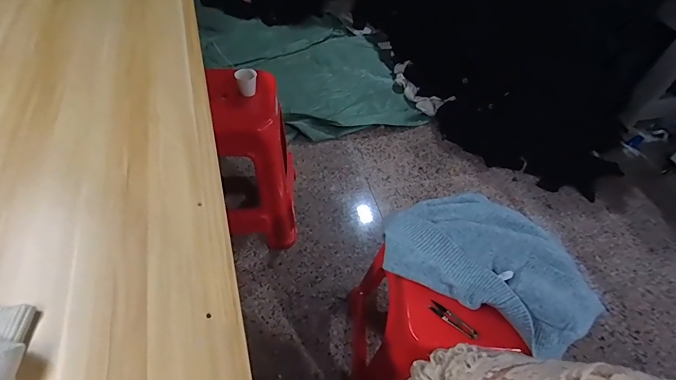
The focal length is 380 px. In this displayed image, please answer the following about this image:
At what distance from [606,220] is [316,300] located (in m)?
1.279

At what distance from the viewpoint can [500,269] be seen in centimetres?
75.5

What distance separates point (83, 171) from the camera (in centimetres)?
60.2

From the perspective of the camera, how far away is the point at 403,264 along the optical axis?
768mm

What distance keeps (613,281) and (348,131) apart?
120.9 cm

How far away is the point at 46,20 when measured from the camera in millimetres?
877

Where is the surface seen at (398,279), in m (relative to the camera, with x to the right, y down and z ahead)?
(0.126, 0.186, 0.798)

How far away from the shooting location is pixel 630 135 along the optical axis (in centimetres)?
199.0

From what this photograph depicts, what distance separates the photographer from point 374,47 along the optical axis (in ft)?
7.562

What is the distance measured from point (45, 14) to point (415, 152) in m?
1.365

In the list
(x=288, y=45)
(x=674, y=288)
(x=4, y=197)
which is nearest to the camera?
(x=4, y=197)

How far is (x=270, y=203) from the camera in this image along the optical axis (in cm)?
120.8

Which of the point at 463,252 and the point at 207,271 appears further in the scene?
the point at 463,252

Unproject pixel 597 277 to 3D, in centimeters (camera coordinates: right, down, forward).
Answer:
(96.9, 32.6, 141.6)

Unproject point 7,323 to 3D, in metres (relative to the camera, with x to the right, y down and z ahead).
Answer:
(-0.372, 0.151, 0.433)

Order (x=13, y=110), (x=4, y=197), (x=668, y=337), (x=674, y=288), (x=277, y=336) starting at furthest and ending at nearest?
1. (x=674, y=288)
2. (x=668, y=337)
3. (x=277, y=336)
4. (x=13, y=110)
5. (x=4, y=197)

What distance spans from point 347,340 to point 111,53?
980mm

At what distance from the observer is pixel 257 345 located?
3.720 feet

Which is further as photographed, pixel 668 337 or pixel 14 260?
pixel 668 337

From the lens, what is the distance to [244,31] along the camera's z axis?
227.3 centimetres

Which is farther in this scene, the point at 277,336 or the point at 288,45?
the point at 288,45

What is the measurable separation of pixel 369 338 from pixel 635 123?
2.026 metres

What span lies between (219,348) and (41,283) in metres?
0.247
